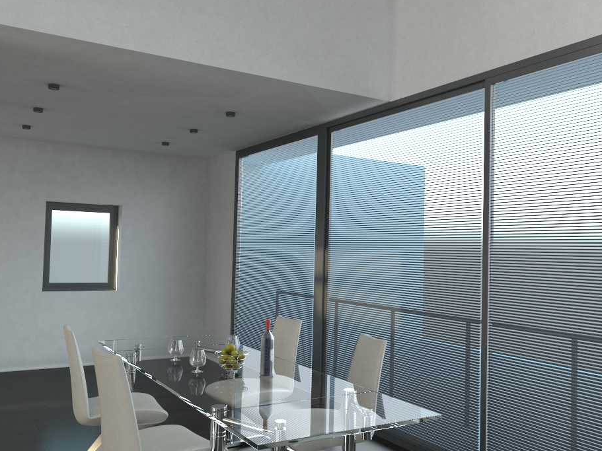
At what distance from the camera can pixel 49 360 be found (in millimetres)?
6993

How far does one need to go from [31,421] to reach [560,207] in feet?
14.3

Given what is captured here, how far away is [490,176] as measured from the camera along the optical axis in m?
3.84

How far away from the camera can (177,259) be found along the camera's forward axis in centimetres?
784

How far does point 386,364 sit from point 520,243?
62.9 inches

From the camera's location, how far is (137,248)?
757cm

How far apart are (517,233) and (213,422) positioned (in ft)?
7.09

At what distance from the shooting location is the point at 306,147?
5893mm

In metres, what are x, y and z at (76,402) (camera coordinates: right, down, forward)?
(-1.34, 1.05, 3.48)

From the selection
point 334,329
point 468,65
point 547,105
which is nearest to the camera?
point 547,105

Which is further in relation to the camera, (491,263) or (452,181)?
(452,181)

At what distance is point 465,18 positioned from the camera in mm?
4092

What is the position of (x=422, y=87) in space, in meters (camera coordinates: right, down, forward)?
(0.92, -1.05, 4.44)

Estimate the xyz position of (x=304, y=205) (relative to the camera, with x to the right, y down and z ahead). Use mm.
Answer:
(33, -198, 5852)

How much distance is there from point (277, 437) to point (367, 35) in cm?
338

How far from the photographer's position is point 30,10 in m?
3.39

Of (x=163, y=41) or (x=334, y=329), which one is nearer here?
(x=163, y=41)

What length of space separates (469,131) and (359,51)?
45.1 inches

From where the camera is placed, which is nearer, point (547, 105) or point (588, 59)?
point (588, 59)

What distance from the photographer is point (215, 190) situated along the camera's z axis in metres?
7.85

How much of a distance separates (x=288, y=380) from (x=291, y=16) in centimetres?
260

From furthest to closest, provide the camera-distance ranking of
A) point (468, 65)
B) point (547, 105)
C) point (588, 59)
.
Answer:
point (468, 65)
point (547, 105)
point (588, 59)

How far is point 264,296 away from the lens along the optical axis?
6480 millimetres
